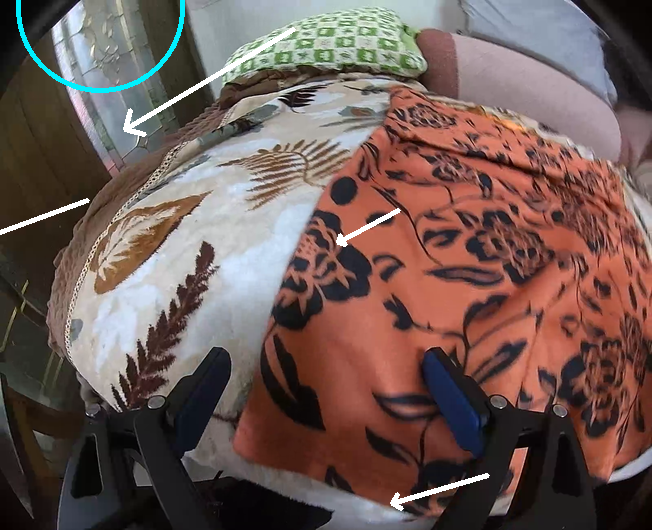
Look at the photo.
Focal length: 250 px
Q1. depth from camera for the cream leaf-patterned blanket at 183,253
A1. 18.2 cm

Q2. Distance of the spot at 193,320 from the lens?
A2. 14.7 cm

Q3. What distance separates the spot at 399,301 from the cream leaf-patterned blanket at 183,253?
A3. 16.8 cm

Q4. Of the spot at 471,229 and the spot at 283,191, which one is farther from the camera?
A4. the spot at 283,191

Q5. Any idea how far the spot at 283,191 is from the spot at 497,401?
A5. 20.7 cm

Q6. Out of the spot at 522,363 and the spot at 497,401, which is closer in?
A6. the spot at 497,401

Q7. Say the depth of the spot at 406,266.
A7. 13.2 cm

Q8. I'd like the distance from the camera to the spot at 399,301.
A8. 11.9 cm

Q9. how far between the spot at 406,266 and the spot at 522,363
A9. 8.5 cm

